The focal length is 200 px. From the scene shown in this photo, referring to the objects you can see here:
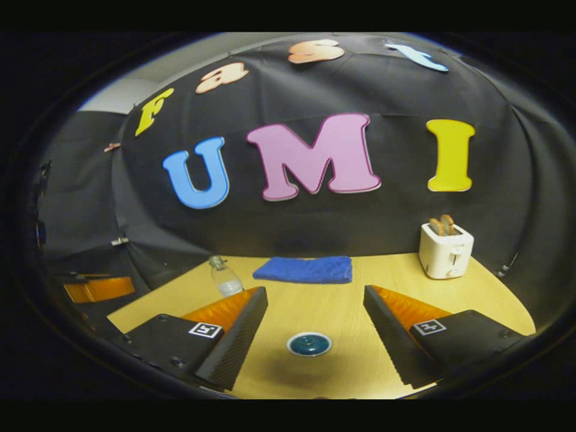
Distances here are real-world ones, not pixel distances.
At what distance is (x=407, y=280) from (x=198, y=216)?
0.83m

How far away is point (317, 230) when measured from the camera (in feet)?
2.13

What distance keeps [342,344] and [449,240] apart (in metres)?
0.41

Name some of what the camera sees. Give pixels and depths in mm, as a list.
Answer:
- toaster (446, 249): 369 mm
- table (348, 299): 453 mm
- towel (304, 269): 628 mm
- bottle (224, 276): 386 mm
- teacup (309, 345): 306 mm

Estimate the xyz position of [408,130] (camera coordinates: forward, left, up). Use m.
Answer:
(0.431, -0.344, 0.295)

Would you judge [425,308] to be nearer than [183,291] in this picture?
Yes

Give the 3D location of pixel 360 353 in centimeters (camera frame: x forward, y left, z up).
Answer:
(25.9, -12.8, -30.2)

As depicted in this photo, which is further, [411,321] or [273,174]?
[273,174]

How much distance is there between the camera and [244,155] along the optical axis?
609mm

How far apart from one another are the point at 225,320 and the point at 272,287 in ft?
1.71

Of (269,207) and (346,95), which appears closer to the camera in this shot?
(346,95)

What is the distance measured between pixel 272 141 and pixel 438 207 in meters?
0.60

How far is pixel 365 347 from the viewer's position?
27.2cm

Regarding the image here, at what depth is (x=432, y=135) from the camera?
1.336ft

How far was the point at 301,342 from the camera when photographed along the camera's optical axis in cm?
31.8

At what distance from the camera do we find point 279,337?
35.0 cm

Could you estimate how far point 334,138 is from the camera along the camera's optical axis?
1.673ft

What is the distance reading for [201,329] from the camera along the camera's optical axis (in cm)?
7.1
